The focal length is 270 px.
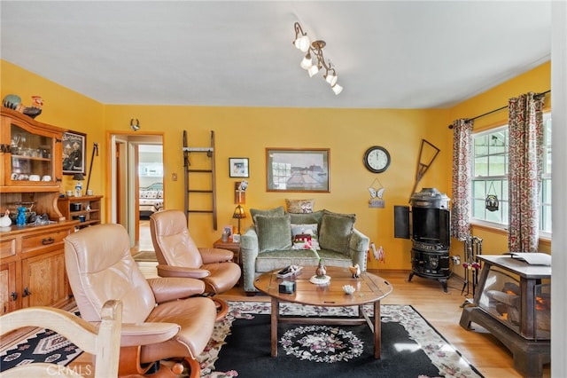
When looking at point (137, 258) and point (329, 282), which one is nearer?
point (329, 282)

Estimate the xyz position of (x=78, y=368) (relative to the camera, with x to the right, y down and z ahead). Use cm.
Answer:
(-146, 128, 195)

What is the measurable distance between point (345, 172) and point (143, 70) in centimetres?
303

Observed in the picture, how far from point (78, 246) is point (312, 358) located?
182cm

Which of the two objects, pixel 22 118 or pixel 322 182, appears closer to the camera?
pixel 22 118

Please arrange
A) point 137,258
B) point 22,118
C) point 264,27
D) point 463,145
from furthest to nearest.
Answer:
point 137,258
point 463,145
point 22,118
point 264,27

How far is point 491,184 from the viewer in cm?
354

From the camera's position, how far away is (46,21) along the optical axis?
6.78ft

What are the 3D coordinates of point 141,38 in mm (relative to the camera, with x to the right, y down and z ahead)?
(-1193, -1259, 2285)

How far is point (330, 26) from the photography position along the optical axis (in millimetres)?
2098

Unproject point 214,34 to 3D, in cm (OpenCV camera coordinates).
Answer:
(-56, -126, 222)

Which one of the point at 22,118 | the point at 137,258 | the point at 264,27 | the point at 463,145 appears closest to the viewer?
the point at 264,27

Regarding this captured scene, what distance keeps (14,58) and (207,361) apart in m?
3.38

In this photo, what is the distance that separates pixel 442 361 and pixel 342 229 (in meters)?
1.79

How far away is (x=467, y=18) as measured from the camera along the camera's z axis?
6.56ft

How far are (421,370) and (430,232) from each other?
6.85ft

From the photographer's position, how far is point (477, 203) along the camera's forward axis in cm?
377

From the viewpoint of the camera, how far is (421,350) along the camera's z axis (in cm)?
225

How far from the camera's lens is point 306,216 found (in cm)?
407

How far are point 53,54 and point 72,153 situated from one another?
1.45 m

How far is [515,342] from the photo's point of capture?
2082 mm

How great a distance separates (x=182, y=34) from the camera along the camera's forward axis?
7.27ft
